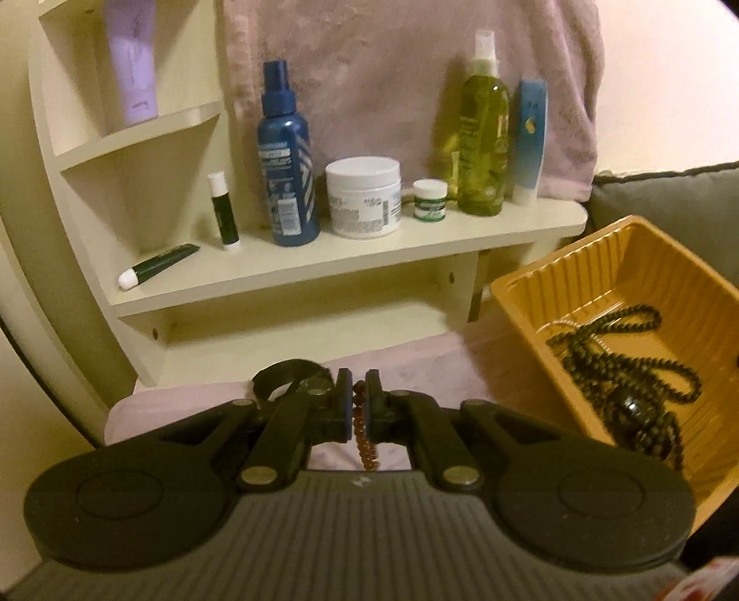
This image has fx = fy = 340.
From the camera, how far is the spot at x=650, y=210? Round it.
29 centimetres
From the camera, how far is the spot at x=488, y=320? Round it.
33 centimetres
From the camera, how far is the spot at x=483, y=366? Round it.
28 centimetres
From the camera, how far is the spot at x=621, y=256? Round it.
29 centimetres
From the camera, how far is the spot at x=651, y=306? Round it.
26 centimetres
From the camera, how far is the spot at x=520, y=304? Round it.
29 centimetres
